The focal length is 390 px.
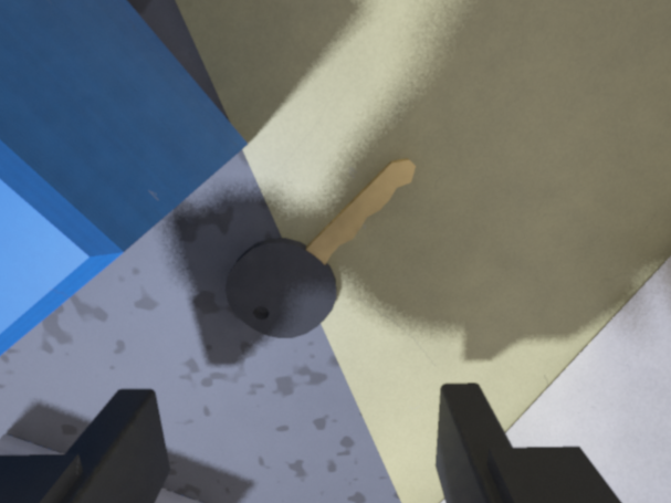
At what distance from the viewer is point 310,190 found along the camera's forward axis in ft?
0.286

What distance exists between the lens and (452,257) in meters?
0.094

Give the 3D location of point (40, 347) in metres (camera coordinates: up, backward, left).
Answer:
(-0.026, -0.106, 0.080)

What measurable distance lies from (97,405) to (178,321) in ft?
0.135

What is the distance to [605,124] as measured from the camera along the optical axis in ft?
0.267

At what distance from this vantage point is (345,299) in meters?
0.099

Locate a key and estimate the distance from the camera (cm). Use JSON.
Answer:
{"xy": [303, 268], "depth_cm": 9.2}

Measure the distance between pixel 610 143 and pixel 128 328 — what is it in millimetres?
124

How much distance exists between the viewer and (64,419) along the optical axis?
0.118 metres

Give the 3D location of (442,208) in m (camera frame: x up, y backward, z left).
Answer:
(0.010, -0.089, -0.025)

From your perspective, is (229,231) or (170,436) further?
(170,436)

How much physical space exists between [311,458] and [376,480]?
24 millimetres

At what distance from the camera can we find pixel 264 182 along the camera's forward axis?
0.086 metres

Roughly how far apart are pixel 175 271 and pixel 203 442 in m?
0.060

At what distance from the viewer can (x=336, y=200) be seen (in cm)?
8.8

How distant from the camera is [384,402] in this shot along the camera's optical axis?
0.376 feet

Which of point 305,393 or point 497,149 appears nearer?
point 497,149

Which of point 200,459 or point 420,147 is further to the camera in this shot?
point 200,459
